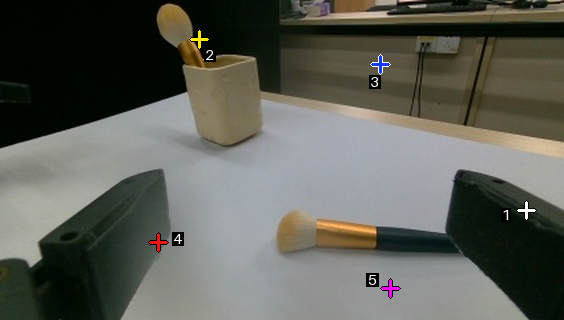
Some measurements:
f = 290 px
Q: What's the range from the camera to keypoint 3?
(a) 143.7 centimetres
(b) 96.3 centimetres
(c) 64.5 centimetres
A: a
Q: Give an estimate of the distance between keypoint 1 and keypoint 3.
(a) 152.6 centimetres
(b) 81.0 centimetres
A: a
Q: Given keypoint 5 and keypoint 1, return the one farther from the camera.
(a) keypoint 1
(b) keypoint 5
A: b
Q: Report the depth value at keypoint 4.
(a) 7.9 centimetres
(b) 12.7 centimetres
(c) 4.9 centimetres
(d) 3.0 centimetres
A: a
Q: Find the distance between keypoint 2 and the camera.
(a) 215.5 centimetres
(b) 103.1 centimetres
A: b
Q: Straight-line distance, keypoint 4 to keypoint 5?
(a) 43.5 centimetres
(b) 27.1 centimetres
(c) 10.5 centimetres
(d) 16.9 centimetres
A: d
